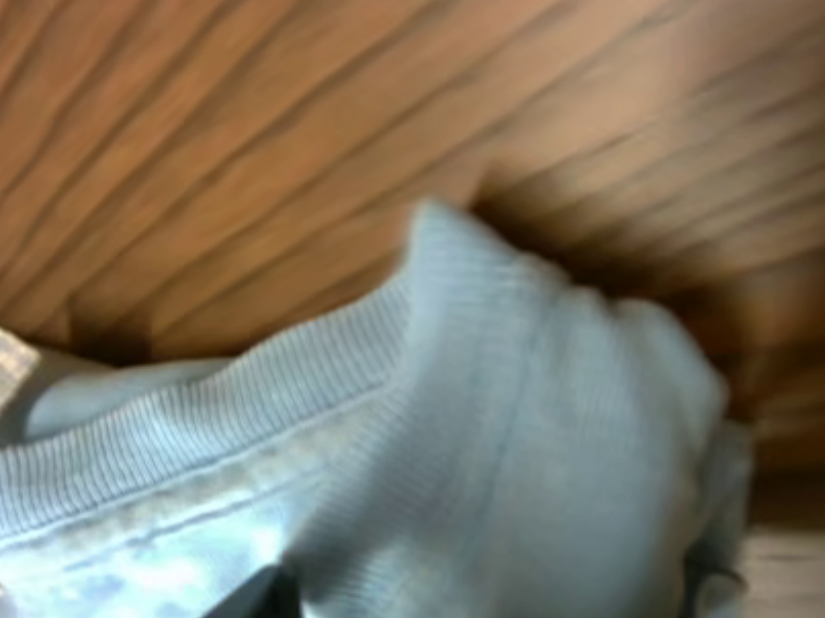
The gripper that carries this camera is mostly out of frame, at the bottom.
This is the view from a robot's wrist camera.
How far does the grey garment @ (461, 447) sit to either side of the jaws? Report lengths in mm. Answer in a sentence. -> The side-to-side move that centers the gripper on the grey garment @ (461, 447) is 3 millimetres to the right.
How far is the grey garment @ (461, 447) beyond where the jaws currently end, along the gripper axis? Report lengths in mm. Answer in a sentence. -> The forward offset of the grey garment @ (461, 447) from the gripper's fingertips along the tool axis is 7 millimetres.
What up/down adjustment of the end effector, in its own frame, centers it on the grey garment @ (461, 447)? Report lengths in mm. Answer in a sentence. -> The TCP, moving up or down in the tool frame to center on the grey garment @ (461, 447), needs to go 21 millimetres up.
